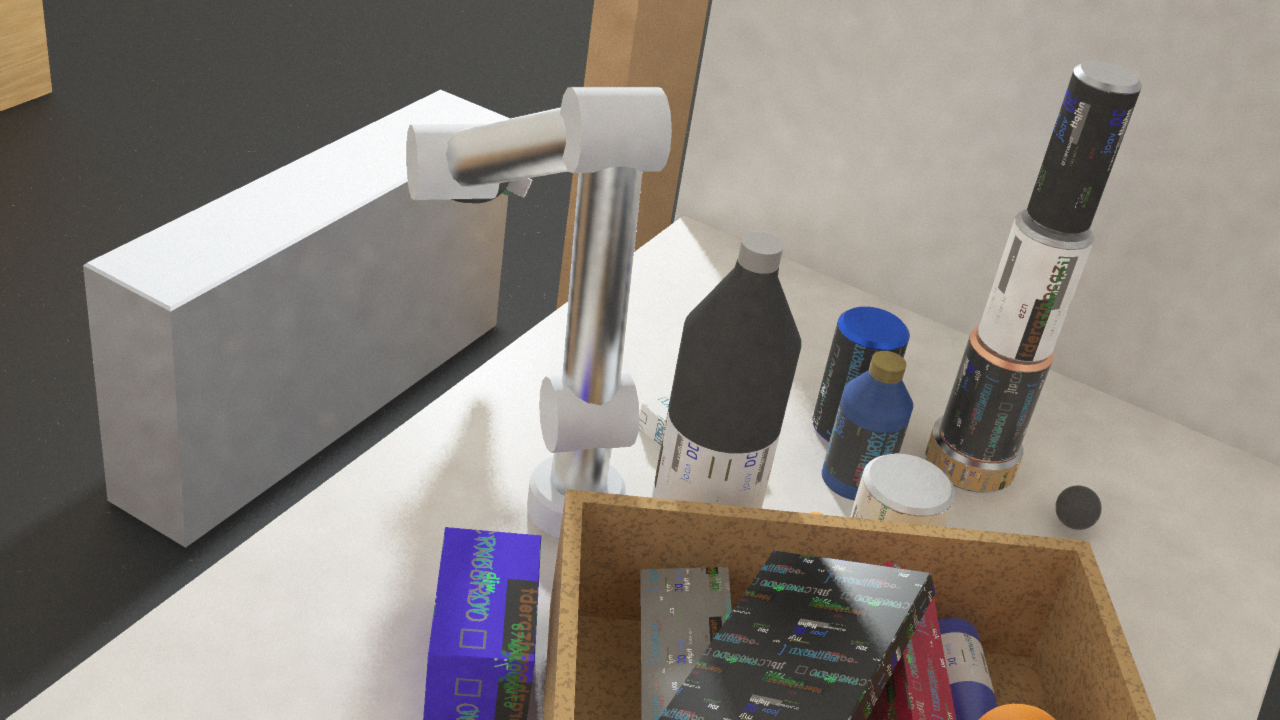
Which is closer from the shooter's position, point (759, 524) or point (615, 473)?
point (759, 524)

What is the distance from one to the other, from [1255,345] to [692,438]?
63.3cm

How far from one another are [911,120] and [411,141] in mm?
550

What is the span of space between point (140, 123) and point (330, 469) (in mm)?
1223

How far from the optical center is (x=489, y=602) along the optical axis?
1.02 metres

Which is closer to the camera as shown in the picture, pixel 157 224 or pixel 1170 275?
pixel 1170 275

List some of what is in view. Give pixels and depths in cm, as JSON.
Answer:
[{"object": "bottle", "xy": [731, 385], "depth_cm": 102.9}]

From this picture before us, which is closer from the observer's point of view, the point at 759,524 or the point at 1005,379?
the point at 759,524

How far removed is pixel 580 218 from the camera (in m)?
1.06

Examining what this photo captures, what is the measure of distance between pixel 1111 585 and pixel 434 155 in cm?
67.9

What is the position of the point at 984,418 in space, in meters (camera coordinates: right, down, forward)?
(0.304, 0.052, 1.268)

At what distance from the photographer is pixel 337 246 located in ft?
6.99

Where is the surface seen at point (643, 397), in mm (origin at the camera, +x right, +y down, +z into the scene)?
(3, 36, 1365)

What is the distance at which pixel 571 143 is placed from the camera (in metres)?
1.04

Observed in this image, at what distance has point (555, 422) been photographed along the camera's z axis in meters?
1.13

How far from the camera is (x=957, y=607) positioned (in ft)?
3.67

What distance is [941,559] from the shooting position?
1087 millimetres

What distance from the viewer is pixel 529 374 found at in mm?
1370
